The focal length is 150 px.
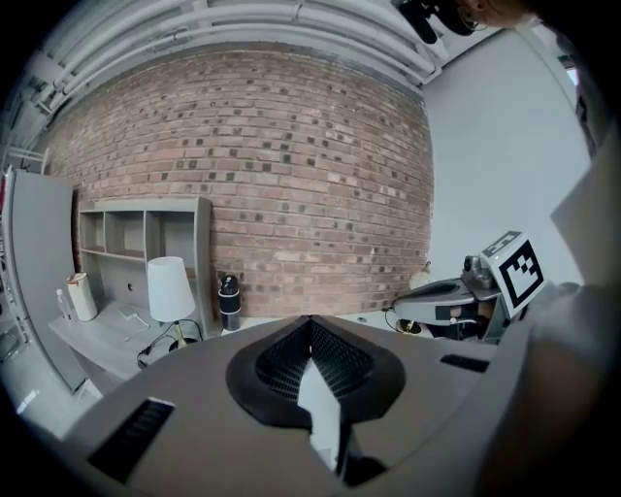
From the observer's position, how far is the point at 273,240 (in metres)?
0.662

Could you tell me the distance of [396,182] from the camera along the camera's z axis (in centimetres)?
76.8

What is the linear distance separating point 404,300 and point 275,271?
596 millimetres

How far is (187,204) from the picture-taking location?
17.26 inches

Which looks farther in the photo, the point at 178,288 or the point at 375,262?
the point at 375,262

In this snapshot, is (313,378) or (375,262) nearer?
(313,378)

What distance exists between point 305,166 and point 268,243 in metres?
0.400

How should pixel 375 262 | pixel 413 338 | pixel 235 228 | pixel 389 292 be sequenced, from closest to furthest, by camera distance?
pixel 413 338, pixel 235 228, pixel 375 262, pixel 389 292

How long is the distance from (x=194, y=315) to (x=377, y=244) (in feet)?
3.441

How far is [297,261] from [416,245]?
32.00 inches

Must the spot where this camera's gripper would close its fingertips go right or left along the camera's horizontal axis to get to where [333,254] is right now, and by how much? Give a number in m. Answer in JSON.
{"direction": "right", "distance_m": 0.111}

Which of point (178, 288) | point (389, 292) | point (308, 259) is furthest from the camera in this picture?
point (389, 292)

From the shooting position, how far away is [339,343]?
0.069 meters

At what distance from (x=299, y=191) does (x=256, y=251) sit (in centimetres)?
34.1

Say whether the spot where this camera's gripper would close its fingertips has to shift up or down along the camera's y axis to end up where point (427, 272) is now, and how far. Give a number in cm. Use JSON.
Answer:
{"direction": "down", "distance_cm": 6.0}

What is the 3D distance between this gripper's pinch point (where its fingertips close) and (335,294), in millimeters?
714

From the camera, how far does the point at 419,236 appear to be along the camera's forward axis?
0.872 meters

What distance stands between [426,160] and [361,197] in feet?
2.254

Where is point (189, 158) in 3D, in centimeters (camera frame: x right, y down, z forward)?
(-56.2, -41.5, 51.1)

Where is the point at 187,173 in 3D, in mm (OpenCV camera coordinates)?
(-565, -343, 521)

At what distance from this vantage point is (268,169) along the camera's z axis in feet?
1.992

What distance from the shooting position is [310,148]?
633 millimetres

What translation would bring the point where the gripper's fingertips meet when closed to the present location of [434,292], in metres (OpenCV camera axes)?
(0.174, 0.013, 0.063)

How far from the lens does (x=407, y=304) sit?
0.160 metres

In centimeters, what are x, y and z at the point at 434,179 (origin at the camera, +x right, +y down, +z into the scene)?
(93.1, -51.1, 84.7)

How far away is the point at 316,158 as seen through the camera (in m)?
0.648

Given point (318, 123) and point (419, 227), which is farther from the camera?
point (419, 227)
